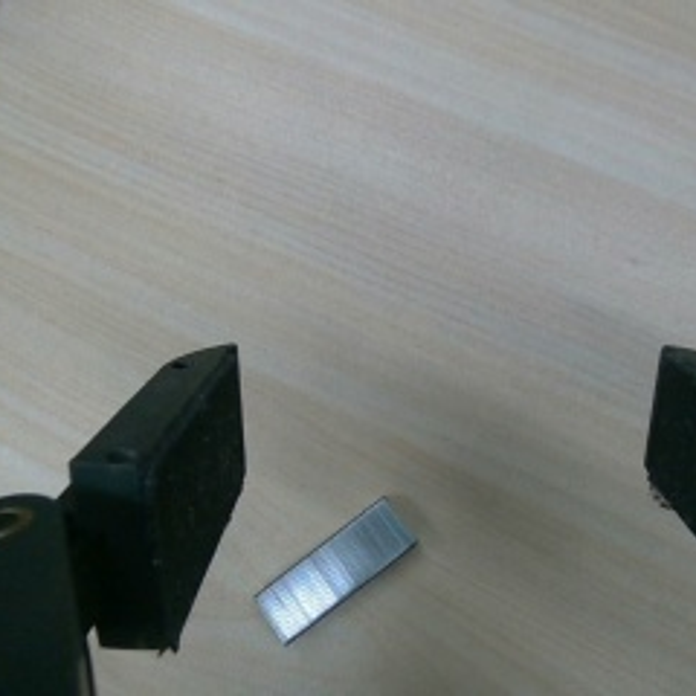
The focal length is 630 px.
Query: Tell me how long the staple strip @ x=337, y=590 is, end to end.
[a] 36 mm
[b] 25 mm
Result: a
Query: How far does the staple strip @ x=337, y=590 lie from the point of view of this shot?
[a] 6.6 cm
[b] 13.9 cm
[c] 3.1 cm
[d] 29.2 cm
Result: b
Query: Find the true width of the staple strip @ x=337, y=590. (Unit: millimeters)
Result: 12 mm
